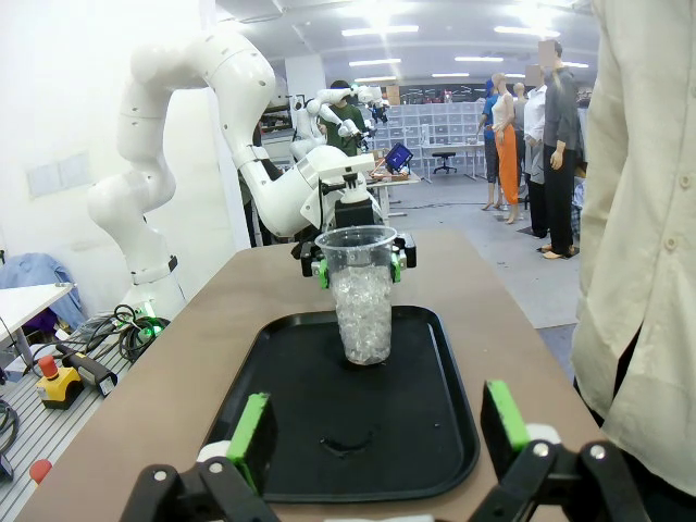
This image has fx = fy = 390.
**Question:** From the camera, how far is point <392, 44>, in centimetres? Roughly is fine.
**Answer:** 510 centimetres

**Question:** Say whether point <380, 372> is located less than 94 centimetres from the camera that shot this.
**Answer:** yes

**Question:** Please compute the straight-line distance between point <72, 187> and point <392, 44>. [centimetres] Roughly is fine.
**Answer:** 491 centimetres

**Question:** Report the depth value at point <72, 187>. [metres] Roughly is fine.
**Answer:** 1.87 metres

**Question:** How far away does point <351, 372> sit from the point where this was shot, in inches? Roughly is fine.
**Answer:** 18 inches

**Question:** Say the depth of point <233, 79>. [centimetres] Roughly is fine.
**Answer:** 57 centimetres

